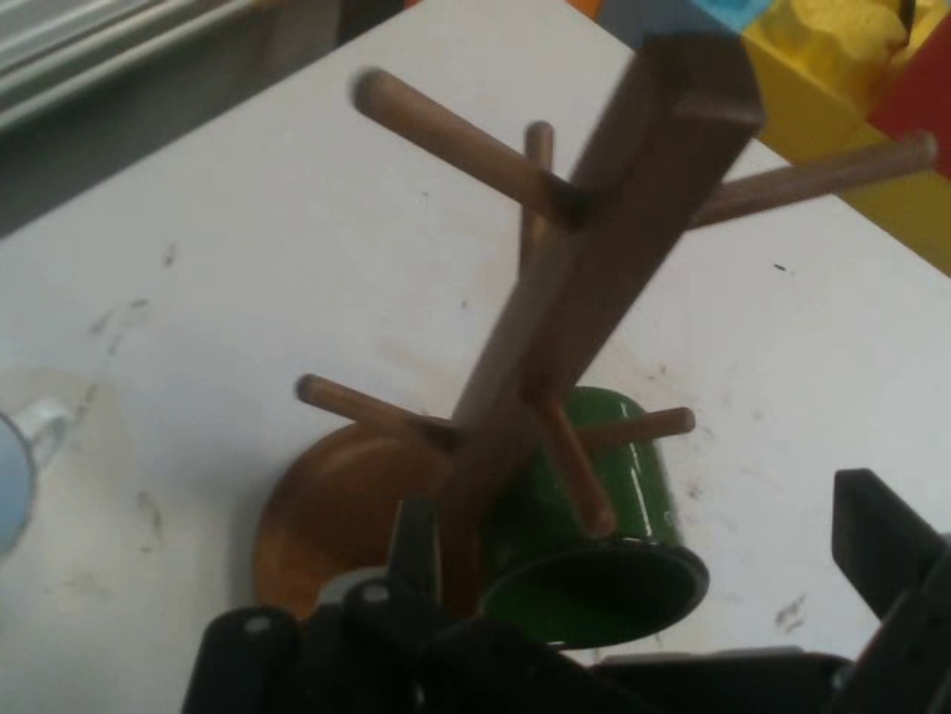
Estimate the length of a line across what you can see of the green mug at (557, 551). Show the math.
True size ≈ 7.3 cm
Endpoints: (485, 560), (680, 538)
Size in pixels = √((680 − 485)² + (560 − 538)²) = 196 px
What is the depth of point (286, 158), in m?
0.562
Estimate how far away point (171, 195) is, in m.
0.526
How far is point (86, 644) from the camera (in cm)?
39.6
